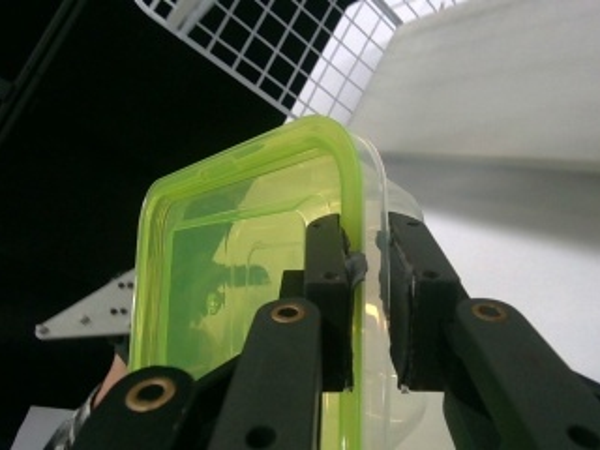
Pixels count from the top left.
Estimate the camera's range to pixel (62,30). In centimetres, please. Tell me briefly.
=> Roughly 98.8 cm.
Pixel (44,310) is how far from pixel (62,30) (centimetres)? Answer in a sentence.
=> That's roughly 71.3 cm.
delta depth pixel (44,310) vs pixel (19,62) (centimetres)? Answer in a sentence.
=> It's 15.0 cm farther away.
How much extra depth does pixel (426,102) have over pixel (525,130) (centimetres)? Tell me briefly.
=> Roughly 8.9 cm farther from the camera.
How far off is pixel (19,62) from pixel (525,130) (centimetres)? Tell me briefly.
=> About 113.1 cm apart.
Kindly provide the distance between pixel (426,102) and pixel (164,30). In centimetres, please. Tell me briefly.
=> Close to 99.8 cm.
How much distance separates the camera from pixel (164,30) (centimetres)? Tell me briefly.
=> Roughly 110.3 cm from the viewpoint.
